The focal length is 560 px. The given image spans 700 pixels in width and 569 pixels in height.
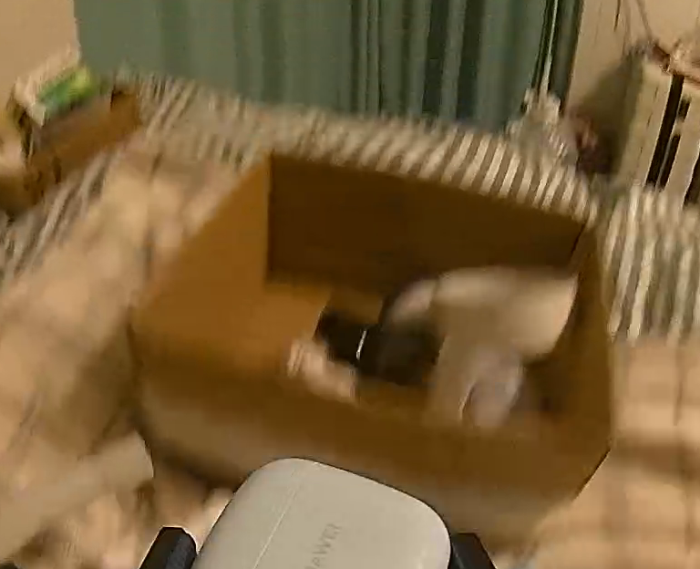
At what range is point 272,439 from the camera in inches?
9.73

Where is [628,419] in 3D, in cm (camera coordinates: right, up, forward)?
(17.5, -7.7, 31.4)

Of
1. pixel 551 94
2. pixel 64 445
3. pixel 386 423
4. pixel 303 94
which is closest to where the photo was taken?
pixel 386 423

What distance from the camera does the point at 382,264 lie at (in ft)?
1.31

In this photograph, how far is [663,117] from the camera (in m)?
1.65

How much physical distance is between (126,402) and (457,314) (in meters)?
0.20

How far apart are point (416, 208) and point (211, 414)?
7.63 inches

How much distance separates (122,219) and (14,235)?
7.54 inches

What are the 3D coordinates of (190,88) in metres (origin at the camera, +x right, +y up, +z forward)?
(-0.224, 0.291, 0.762)

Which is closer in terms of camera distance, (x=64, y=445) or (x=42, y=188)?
(x=64, y=445)

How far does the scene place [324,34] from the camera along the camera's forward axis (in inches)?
79.85

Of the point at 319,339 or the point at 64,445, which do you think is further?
the point at 319,339

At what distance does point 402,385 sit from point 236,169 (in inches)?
9.47

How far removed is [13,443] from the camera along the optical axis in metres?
0.27

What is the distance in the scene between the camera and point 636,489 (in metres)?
0.28

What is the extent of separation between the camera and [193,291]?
29.2 centimetres

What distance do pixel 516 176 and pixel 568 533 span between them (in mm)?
388

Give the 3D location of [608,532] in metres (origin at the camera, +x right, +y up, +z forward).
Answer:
(0.145, -0.129, 0.263)

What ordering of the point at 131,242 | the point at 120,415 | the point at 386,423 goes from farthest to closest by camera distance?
the point at 131,242 → the point at 120,415 → the point at 386,423

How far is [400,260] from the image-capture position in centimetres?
39.4

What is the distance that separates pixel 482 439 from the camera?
21.3 cm

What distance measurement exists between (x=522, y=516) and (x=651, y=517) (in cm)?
9.2

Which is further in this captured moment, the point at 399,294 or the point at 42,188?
the point at 42,188
